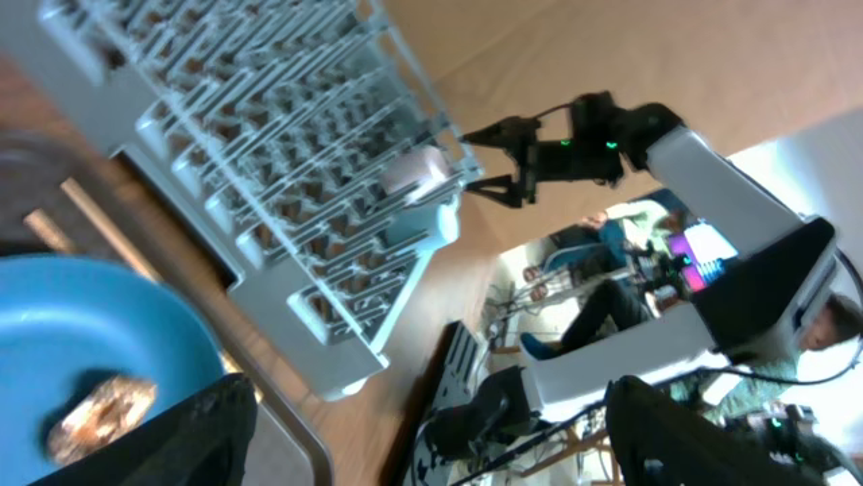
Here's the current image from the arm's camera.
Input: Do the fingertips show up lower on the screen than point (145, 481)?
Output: No.
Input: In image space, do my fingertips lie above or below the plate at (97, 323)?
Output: The fingertips appear below the plate at (97, 323) in the frame.
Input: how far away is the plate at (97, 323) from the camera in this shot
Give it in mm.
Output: 317mm from the camera.
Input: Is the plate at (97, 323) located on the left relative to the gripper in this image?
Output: Yes.
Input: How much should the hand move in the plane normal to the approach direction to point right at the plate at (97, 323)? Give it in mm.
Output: Shift 246mm left and 119mm down.
